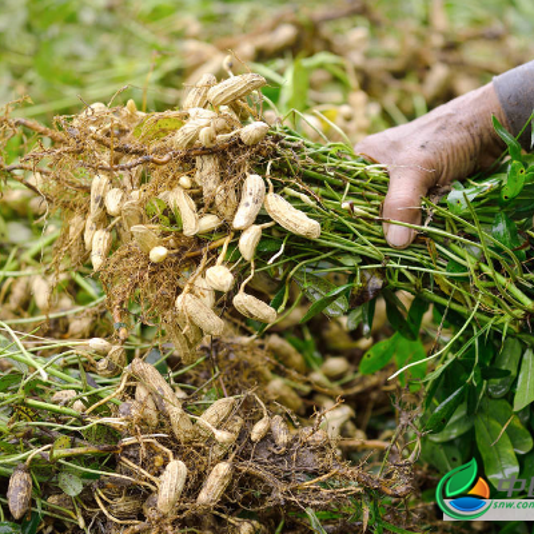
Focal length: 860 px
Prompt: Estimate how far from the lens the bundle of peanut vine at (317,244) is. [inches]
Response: 25.5 in.

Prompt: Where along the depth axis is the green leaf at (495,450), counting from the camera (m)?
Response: 0.678 m.

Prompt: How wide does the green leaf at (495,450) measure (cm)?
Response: 2.5 cm.

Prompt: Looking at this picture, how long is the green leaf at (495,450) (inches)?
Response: 2.1 in.

